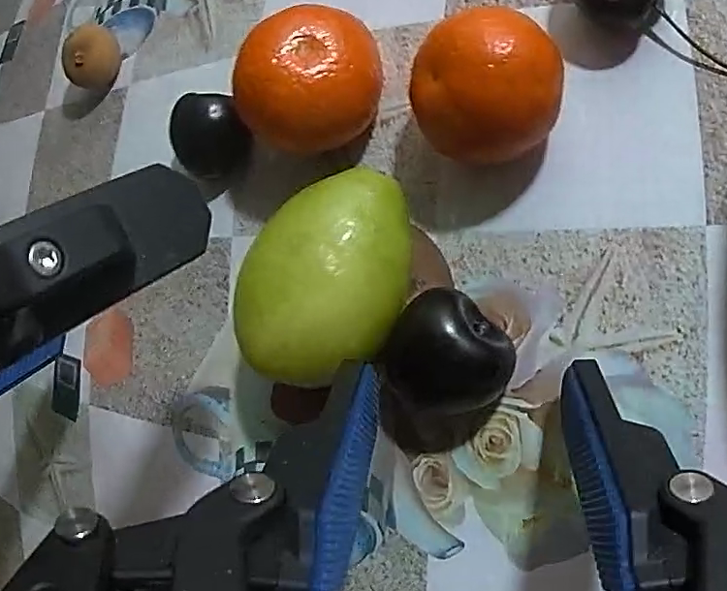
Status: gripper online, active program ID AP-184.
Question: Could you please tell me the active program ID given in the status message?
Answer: The active program ID is AP-184.

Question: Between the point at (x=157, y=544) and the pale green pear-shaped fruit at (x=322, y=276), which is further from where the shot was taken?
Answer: the pale green pear-shaped fruit at (x=322, y=276)

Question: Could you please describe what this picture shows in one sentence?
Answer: Black gripper fingers with blue pads reach over a patterned tablecloth holding several fruits, including orange citrus, a green fruit and shiny dark ones.

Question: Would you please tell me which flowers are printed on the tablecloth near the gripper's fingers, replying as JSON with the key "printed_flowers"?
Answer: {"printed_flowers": "roses"}

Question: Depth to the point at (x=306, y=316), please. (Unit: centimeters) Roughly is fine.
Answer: around 13cm

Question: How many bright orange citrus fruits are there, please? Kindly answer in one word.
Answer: Two

